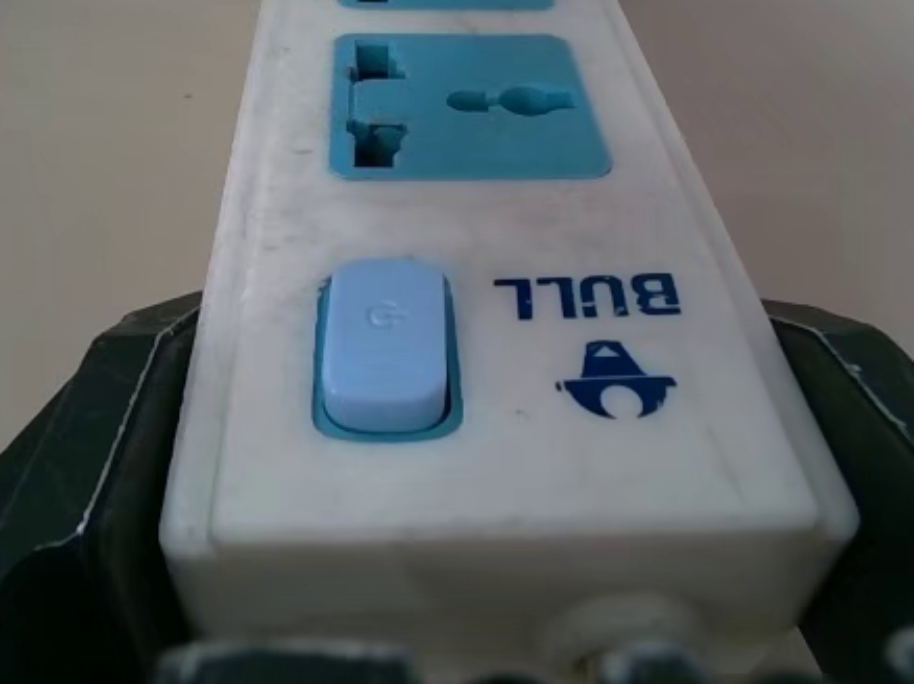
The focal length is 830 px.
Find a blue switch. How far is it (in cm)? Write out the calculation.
Position in the image: (382, 328)
Edges: (320, 348), (447, 348)
Apparent span = 447 - 320 = 127 px
Physical span: about 1.0 cm
Depth = focal length * physical span / apparent span = 830 * 1.0 / 127 = 6.5 cm
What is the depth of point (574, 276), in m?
0.077
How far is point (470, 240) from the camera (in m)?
0.080
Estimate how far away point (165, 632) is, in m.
0.063
